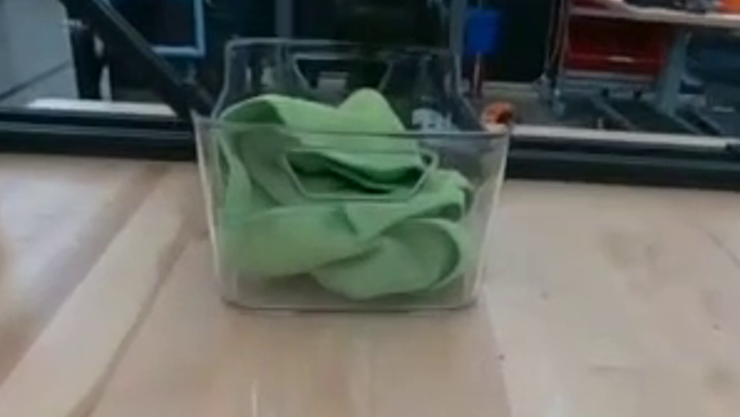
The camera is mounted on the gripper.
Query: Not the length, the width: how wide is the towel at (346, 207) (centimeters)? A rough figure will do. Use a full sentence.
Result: The true width of the towel at (346, 207) is 13 centimeters.
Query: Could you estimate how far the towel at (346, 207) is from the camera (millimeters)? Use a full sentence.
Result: The towel at (346, 207) is at a depth of 427 millimeters.
